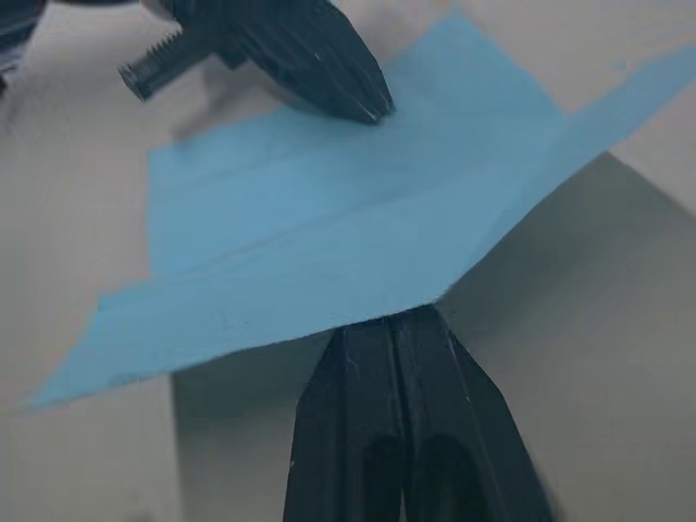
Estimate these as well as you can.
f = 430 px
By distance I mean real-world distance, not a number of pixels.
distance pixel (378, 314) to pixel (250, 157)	11.4 cm
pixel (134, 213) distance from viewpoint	16.9 cm
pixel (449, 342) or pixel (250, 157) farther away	pixel (250, 157)
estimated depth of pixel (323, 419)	6.1 cm
